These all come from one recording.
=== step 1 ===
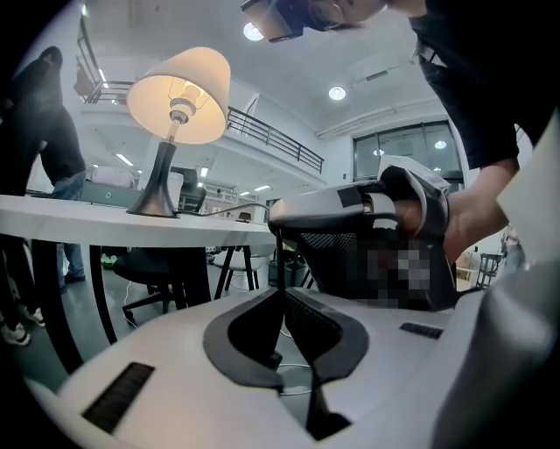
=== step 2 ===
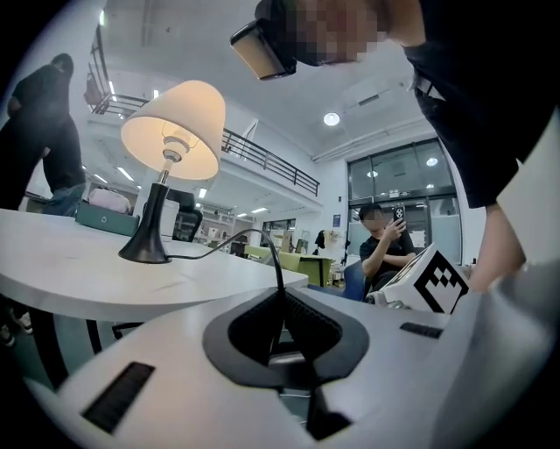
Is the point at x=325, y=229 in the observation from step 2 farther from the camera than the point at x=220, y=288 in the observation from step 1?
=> yep
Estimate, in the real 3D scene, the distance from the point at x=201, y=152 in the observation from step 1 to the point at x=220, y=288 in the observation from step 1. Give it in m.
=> approx. 3.52 m
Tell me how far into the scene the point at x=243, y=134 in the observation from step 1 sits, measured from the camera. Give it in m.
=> approx. 3.13 m
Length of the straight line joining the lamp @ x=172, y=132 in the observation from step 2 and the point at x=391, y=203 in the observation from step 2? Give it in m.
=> approx. 4.80 m
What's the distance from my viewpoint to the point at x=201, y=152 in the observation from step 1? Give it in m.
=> approx. 2.88 m
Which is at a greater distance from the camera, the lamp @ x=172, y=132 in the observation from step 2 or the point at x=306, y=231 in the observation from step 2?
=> the point at x=306, y=231 in the observation from step 2
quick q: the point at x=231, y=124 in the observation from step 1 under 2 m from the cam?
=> nope
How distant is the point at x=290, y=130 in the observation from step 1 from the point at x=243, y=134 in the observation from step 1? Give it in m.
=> approx. 1.76 m
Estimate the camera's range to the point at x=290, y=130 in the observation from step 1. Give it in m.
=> approx. 3.99 m
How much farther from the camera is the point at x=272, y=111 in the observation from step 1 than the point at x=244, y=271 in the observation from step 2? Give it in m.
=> 3.30 m
